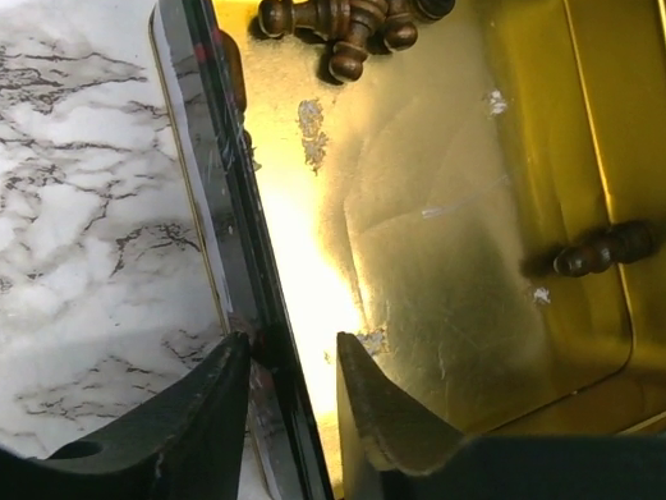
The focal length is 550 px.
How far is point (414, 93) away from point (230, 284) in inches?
3.94

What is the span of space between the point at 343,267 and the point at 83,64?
10.0cm

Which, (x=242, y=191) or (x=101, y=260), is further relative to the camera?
(x=101, y=260)

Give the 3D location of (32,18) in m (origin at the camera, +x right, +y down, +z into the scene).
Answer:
(-0.085, -0.065, 0.156)

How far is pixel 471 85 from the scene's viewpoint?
0.215 metres

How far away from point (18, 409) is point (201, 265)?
0.212 ft

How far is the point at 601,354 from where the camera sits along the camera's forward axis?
0.758 feet

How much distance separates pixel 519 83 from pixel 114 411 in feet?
0.625

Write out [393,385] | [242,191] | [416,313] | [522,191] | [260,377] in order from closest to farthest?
[393,385]
[242,191]
[260,377]
[416,313]
[522,191]

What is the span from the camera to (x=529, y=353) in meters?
0.216

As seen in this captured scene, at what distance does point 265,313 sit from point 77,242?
66mm

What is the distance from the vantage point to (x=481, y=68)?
0.713 ft

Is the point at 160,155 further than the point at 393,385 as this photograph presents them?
Yes

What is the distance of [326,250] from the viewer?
0.185 meters

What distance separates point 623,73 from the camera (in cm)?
21.7

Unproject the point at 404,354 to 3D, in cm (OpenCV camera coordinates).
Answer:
(2.5, 3.7, 19.3)

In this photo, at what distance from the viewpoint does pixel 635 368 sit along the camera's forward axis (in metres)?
0.228

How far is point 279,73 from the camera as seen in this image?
0.599 ft

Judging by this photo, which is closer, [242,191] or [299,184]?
[242,191]

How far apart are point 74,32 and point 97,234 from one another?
0.193ft

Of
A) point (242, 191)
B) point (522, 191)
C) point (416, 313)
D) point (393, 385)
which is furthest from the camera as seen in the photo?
point (522, 191)

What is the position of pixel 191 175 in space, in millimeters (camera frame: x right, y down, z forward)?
(-44, -23, 171)

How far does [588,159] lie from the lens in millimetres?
234
